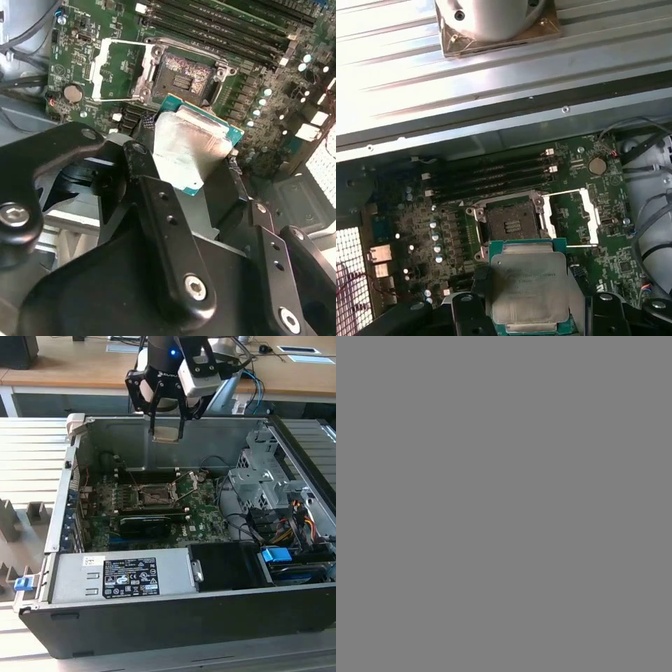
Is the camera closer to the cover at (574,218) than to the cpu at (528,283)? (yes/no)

no

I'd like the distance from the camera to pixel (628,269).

~31.9 centimeters

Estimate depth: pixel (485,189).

~33.6 centimeters

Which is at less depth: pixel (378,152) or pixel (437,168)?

pixel (378,152)

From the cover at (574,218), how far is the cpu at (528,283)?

~18.6 centimeters

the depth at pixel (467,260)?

~33.1 centimeters

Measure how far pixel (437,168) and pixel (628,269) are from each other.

~25.8 centimeters

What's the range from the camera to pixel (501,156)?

~33.8 centimeters

